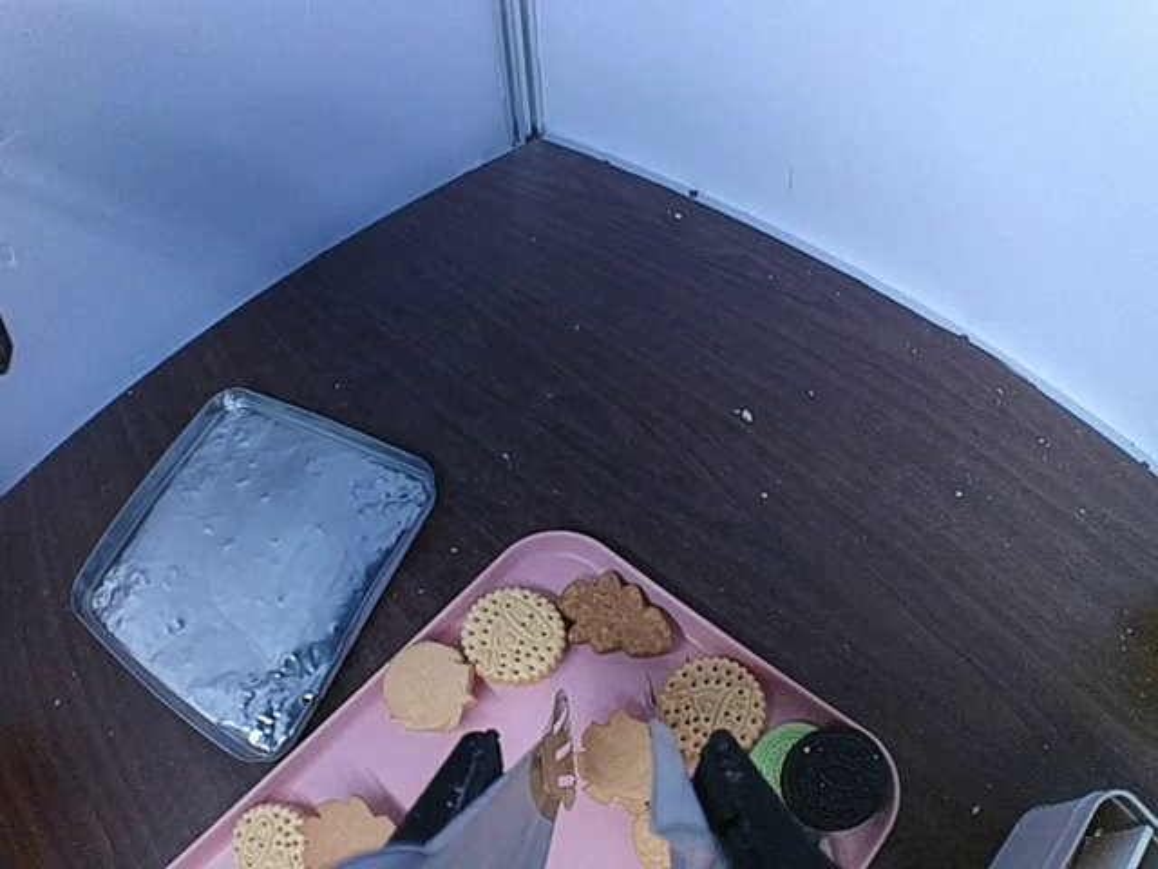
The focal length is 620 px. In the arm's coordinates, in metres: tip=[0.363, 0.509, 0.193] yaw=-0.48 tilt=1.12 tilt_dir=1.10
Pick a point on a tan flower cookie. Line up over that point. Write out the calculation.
Tan flower cookie: pixel (616, 757)
Where the gripper would land: (608, 824)
Gap right in the picture ≈ 0.004 m
Gap up in the picture ≈ 0.028 m
Picture right, in the arm's axes = (cos(yaw), sin(yaw)) = (cos(-0.48), sin(-0.48)) = (0.887, -0.462)
Picture up, in the arm's axes = (-sin(yaw), cos(yaw)) = (0.462, 0.887)
Move = gap right · picture right + gap up · picture up = 0.004 · (0.887, -0.462) + 0.028 · (0.462, 0.887) = (0.016, 0.023) m
Target = tip + move = (0.363, 0.509) + (0.016, 0.023) = (0.379, 0.532) m
Distance to move = √(0.016² + 0.023²) = 0.028 m
Lined up to begin with (within 0.02 m)? 0.028 ≥ 0.02, so no
